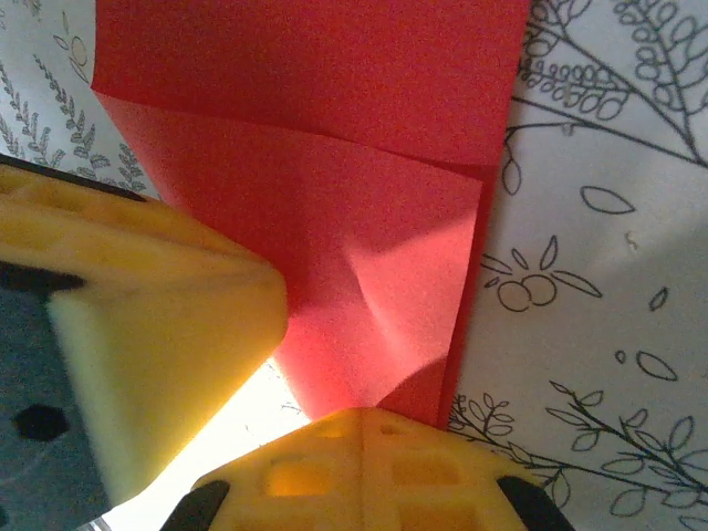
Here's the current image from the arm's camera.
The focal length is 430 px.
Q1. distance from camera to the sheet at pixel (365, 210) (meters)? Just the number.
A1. 0.075

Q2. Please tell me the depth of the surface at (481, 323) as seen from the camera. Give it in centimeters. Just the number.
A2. 7.1

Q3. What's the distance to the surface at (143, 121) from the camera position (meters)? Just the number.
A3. 0.105

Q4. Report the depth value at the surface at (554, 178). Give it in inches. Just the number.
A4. 2.3

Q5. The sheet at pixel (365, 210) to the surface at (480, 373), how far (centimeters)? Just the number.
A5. 3.4

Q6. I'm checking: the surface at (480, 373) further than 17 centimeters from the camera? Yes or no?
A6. No

